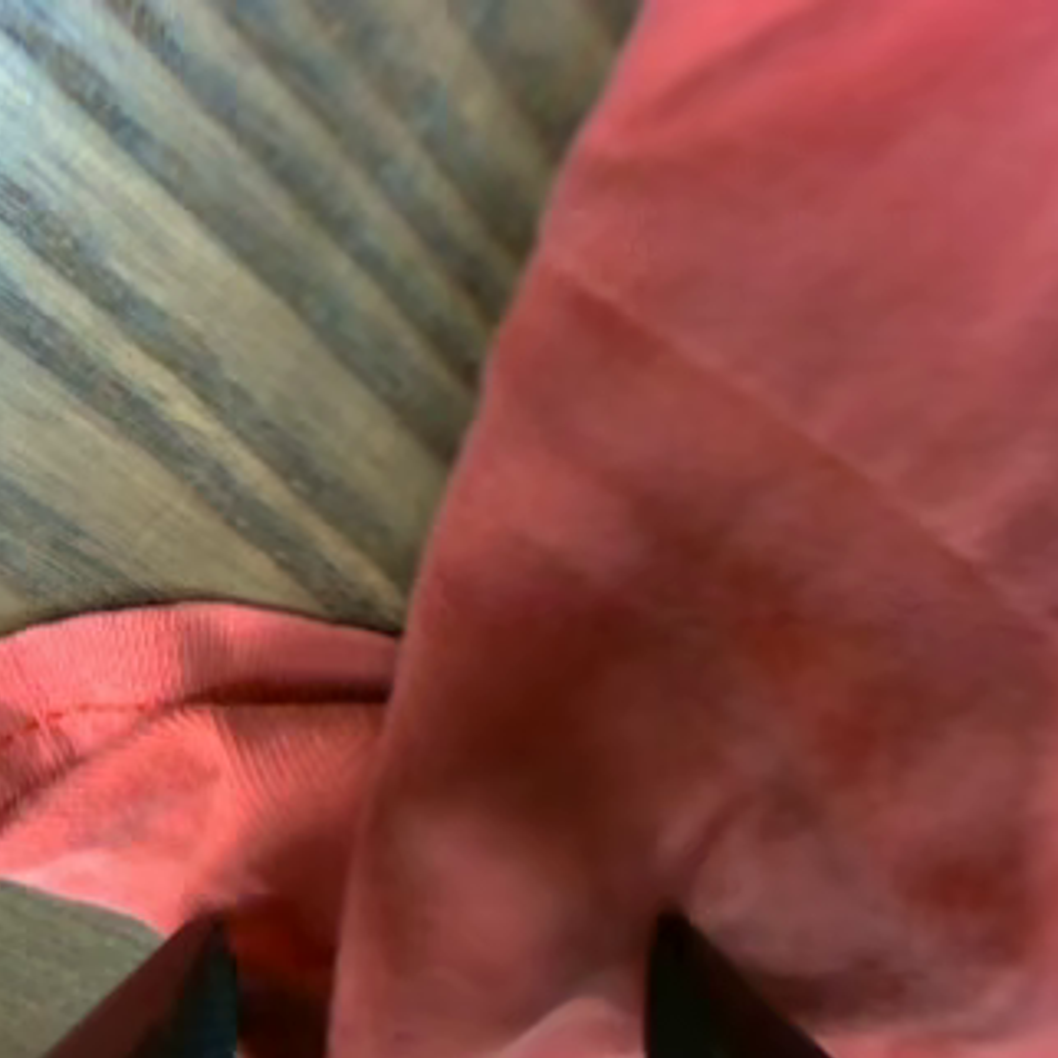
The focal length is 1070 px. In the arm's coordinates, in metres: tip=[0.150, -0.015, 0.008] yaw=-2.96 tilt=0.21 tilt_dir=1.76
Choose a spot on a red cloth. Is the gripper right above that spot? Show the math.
Red cloth: at (947, 655)
Spot straight below the gripper: (438, 964)
Error right in the image ≈ 0.043 m
Error up in the image ≈ 0.025 m
Image right, in the arm's axes = (cos(yaw), sin(yaw)) = (cos(-2.96), sin(-2.96)) = (-0.984, -0.181)
Image up, in the arm's axes = (-sin(yaw), cos(yaw)) = (0.181, -0.984)
Move = error right * image right + error up * image up = 0.043 * (-0.984, -0.181) + 0.025 * (0.181, -0.984) = (-0.038, -0.032) m
Goal = tip + move = (0.150, -0.015) + (-0.038, -0.032) = (0.112, -0.047) m
Distance to move = sqrt((-0.038)^2 + (-0.032)^2) = 0.050 m
Lined up (within 0.02 m)? 0.050 >= 0.02, so no
